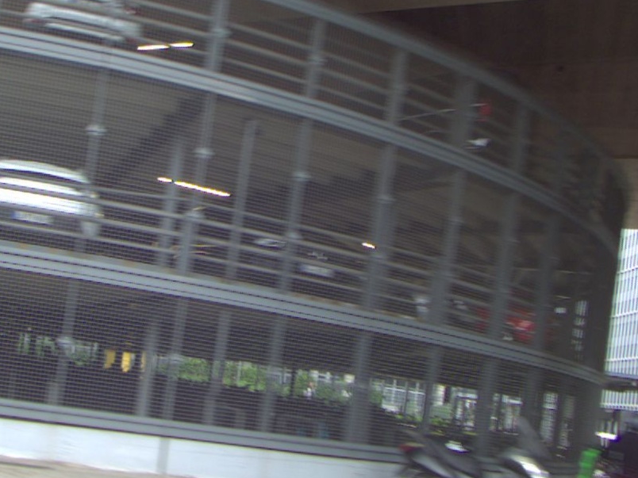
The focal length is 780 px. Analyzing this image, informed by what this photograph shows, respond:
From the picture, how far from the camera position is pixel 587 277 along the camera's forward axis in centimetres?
1596

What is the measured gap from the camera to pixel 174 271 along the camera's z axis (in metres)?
10.1

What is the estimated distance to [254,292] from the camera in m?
10.5

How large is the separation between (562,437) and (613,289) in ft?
12.9

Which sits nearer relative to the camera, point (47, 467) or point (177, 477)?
point (47, 467)

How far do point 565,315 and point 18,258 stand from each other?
10146 mm

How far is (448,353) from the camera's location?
14.7m

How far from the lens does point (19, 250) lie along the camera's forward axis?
361 inches

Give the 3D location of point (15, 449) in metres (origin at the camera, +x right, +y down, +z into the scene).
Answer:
(-3.66, 2.43, 8.85)

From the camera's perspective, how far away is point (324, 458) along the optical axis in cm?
1081

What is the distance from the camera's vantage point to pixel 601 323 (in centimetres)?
1708

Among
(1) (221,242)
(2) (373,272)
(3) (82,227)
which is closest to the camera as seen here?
(3) (82,227)

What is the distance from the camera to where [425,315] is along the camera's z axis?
40.7 feet

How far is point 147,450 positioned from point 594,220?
1002 cm

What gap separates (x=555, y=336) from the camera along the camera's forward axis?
48.5ft

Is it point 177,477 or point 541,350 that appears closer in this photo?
point 177,477

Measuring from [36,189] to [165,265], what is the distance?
90.0 inches

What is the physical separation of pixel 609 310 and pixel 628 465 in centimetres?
779

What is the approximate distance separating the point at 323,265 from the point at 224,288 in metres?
1.62

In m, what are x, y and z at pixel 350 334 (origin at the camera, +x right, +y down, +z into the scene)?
(0.47, 1.46, 12.82)

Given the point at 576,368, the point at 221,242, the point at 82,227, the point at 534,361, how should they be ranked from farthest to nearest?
the point at 576,368, the point at 534,361, the point at 221,242, the point at 82,227

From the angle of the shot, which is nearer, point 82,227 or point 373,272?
point 82,227

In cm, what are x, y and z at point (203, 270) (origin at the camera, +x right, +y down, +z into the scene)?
(-149, 37, 1008)
